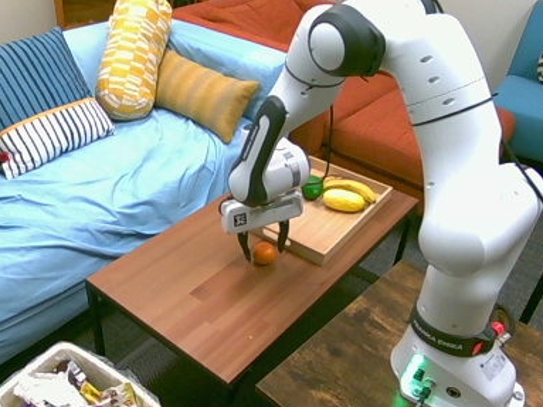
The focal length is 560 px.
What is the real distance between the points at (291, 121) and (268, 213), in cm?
34.9
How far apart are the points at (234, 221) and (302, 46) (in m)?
0.473
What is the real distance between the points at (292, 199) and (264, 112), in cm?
34.0
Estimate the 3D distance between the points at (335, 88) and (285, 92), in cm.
8.6
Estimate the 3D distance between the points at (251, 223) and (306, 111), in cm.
38.0
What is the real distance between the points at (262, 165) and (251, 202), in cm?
9.0
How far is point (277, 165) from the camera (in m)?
1.132
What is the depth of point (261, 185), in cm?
109.9
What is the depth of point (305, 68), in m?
0.954
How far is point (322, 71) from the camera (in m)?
0.944
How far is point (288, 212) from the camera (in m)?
1.331
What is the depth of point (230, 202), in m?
1.287
